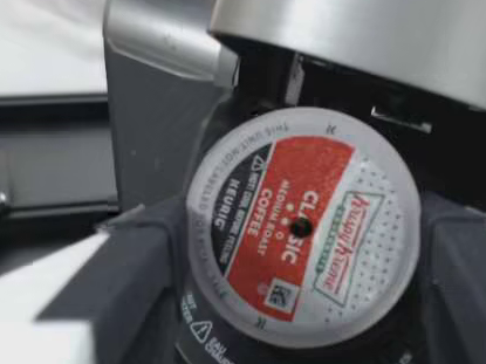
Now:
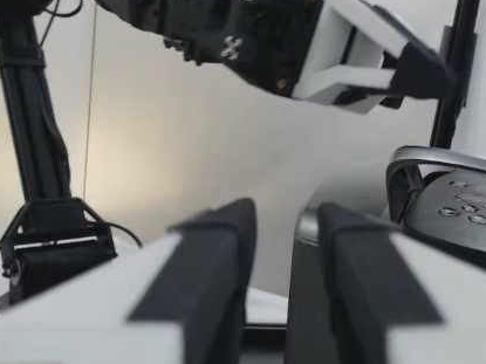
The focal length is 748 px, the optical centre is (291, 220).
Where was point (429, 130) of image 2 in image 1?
out of view
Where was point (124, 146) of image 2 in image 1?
out of view
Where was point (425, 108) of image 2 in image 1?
out of view
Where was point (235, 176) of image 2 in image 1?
out of view
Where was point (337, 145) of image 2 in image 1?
out of view
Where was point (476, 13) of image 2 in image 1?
out of view
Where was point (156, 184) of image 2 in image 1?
out of view
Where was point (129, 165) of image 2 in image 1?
out of view
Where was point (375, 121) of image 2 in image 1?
out of view
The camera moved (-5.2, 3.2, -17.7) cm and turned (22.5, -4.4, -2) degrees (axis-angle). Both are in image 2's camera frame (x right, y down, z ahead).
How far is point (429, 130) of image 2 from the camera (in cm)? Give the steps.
Match in image 1: out of view, so can't triangulate
Estimated depth ≈ 99.5 cm
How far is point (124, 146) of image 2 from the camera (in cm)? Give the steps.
Match in image 1: out of view, so can't triangulate
Estimated depth ≈ 99.6 cm
